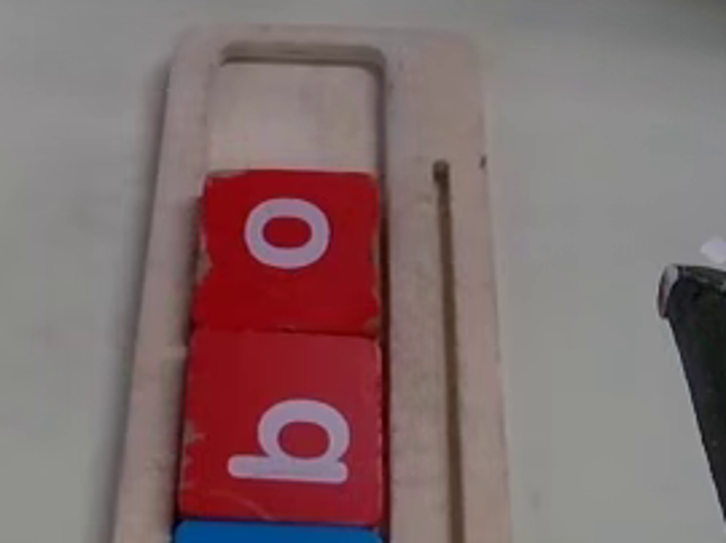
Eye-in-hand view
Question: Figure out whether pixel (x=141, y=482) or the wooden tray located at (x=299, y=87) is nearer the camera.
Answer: pixel (x=141, y=482)

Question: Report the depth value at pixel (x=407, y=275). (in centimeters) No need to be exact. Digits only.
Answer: 19

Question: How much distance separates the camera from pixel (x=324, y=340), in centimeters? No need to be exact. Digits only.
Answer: 17

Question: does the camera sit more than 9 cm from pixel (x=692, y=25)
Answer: Yes

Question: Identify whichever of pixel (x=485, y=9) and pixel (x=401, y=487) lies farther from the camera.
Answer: pixel (x=485, y=9)

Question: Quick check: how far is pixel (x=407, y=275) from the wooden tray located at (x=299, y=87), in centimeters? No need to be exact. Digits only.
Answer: 5

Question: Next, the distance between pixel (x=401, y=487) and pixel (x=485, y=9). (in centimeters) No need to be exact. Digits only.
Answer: 10

